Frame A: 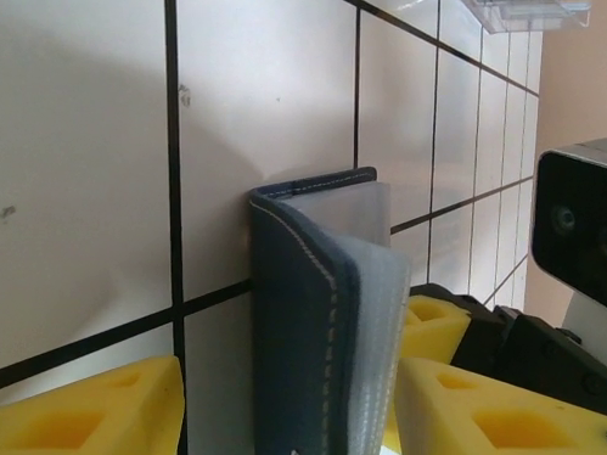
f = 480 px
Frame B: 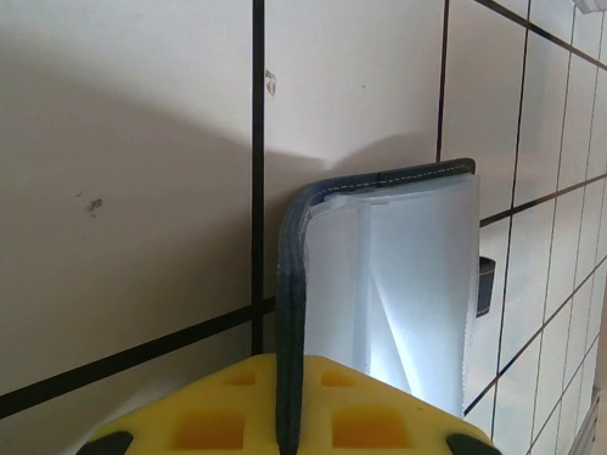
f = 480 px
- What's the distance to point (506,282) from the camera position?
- 28.1 cm
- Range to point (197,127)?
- 9.9 cm
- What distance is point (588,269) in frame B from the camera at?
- 48.9 cm
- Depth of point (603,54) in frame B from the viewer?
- 41.9 cm
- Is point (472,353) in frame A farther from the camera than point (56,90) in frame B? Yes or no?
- yes
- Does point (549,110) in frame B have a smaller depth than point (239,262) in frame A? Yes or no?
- no
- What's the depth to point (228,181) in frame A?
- 13.7 cm
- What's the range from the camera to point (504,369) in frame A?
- 17.2 cm
